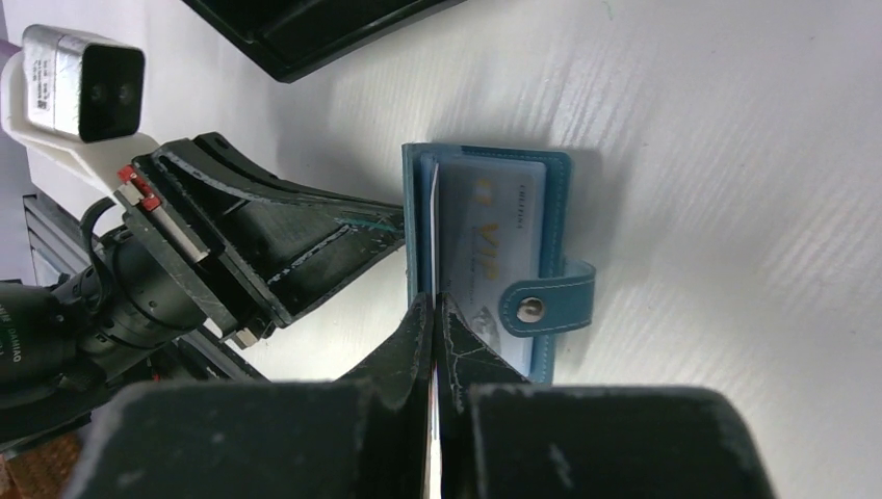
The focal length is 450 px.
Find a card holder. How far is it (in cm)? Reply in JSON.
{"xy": [546, 304], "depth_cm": 16.3}
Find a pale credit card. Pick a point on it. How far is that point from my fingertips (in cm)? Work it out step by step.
Where the fingertips would meet: pixel (433, 301), depth ≈ 15.0 cm
Pale credit card: pixel (491, 191), depth ≈ 16.4 cm
Ahead = object depth - fingertip depth = 16.4 - 15.0 = 1.4 cm
Right of the fingertips ≈ 2.1 cm
Down from the fingertips ≈ -3.8 cm
Total distance = √(ahead² + right² + down²) = √(1.4² + 2.1² + (-3.8)²) = 4.6 cm
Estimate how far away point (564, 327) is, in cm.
16.7
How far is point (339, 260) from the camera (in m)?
0.23
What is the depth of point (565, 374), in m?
0.21
